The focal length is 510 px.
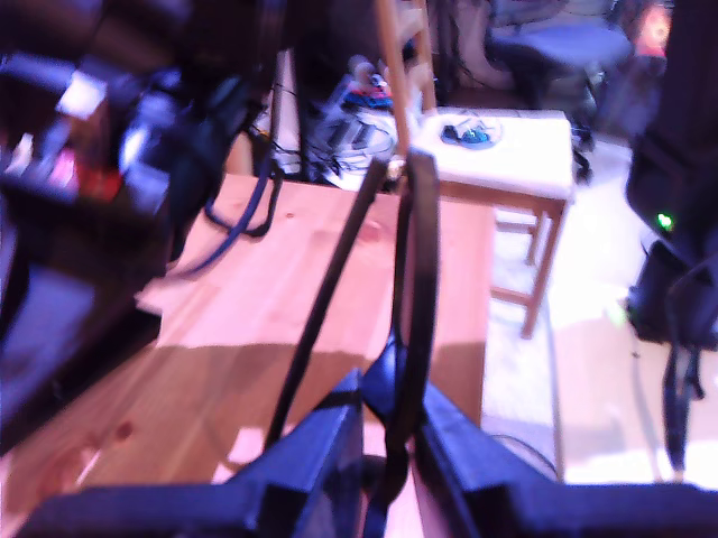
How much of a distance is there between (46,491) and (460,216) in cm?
40.9

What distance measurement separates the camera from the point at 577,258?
1398 millimetres

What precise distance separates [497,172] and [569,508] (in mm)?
1009

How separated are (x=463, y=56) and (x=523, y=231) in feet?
3.165

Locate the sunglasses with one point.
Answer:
[415,280]

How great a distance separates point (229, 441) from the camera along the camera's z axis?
31.4cm

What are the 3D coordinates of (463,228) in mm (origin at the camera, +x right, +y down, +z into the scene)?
(97, -47, 509)

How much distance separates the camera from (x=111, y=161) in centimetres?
17.1

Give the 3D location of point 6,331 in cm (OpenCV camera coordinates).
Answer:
(-11.4, 1.8, 16.0)

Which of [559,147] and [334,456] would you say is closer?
[334,456]

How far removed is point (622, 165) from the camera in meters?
1.837

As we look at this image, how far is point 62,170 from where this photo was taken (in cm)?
16.5

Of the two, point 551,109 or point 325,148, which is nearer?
point 325,148

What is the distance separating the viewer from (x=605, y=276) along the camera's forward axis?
1336 millimetres

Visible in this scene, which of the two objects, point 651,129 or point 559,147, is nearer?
point 651,129

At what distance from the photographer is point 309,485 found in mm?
79

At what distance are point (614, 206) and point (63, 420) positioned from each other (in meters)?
1.644

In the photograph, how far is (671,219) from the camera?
30.6cm
